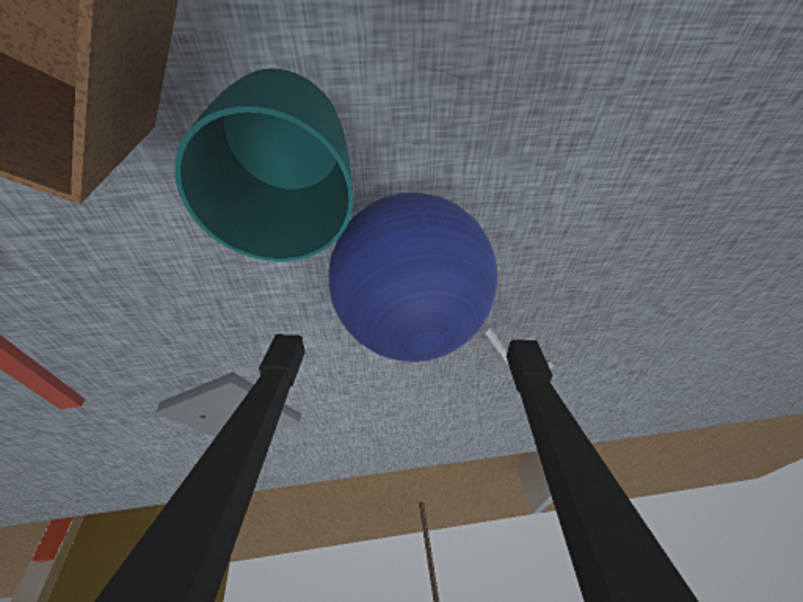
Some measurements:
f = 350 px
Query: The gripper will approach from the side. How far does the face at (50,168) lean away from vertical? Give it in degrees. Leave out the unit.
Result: 0
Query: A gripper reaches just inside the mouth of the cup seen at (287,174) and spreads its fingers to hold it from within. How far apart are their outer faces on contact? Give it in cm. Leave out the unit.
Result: 4
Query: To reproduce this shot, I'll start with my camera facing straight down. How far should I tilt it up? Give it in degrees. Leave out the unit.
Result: 46
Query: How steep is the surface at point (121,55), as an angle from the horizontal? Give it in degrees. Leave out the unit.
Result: 90
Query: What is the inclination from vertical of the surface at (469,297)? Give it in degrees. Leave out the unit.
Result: 53
